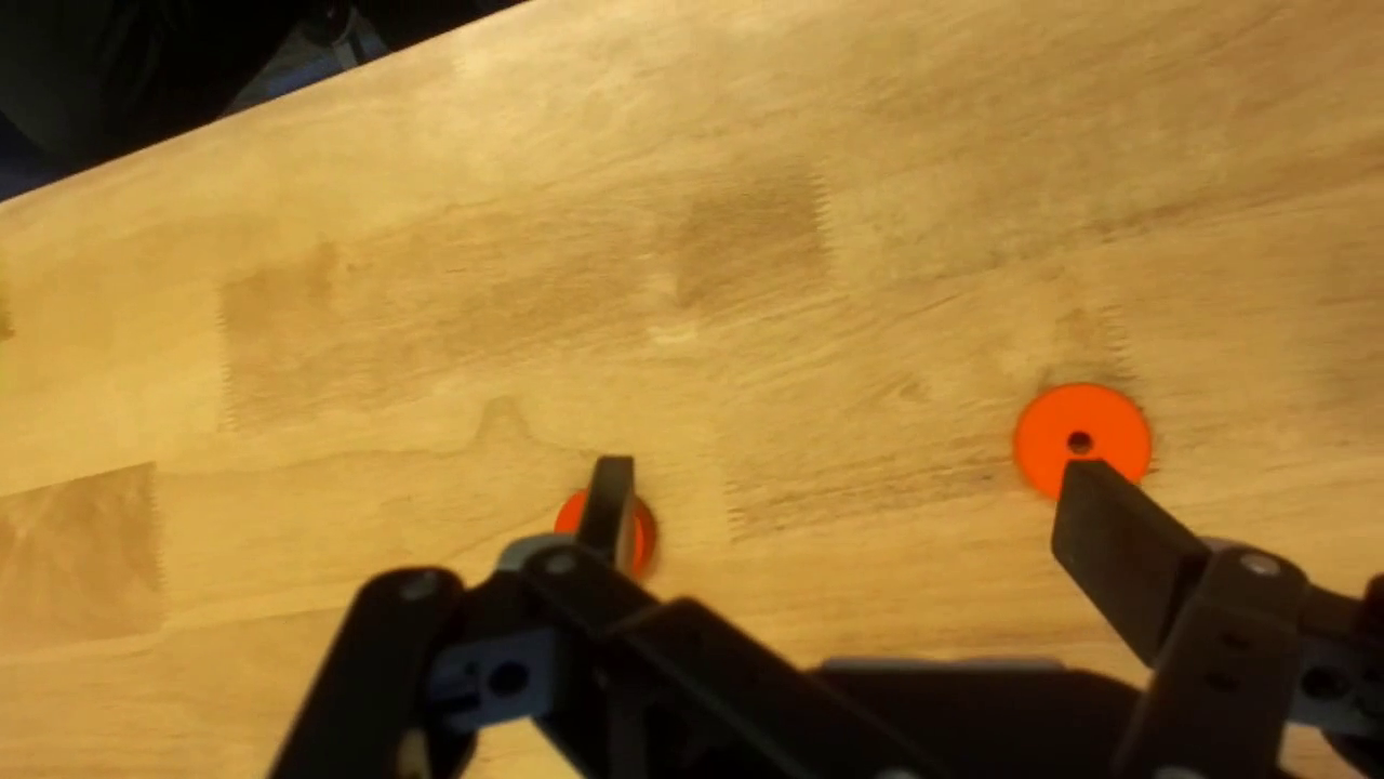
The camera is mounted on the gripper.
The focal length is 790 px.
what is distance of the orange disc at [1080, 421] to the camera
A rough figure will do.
about 10 in
